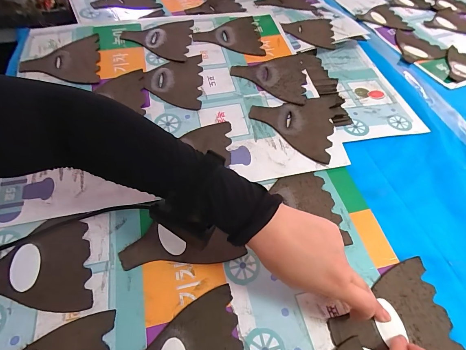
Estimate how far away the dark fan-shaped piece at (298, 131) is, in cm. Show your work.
Edges: (248, 115), (334, 115)
Actual size ≈ 13.2 cm
Size in the image = 334 − 248 = 86 px
Focal length ≈ 270 px
Depth = focal length × actual size / size in the image = 270 × 13.2 / 86 = 41.4 cm
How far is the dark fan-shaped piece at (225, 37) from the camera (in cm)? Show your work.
Edges: (192, 33), (262, 43)
Actual size ≈ 13.3 cm
Size in the image = √((262 − 192)² + (43 − 33)²) = 71 px
Depth = focal length × actual size / size in the image = 270 × 13.3 / 71 = 50.6 cm
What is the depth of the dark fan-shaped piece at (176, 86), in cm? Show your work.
Edges: (143, 82), (203, 82)
Actual size ≈ 9.7 cm
Size in the image = 203 − 143 = 60 px
Depth = focal length × actual size / size in the image = 270 × 9.7 / 60 = 43.6 cm
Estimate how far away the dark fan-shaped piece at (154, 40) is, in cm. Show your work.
Edges: (121, 34), (193, 24)
Actual size ≈ 13.3 cm
Size in the image = √((193 − 121)² + (34 − 24)²) = 73 px
Depth = focal length × actual size / size in the image = 270 × 13.3 / 73 = 49.2 cm
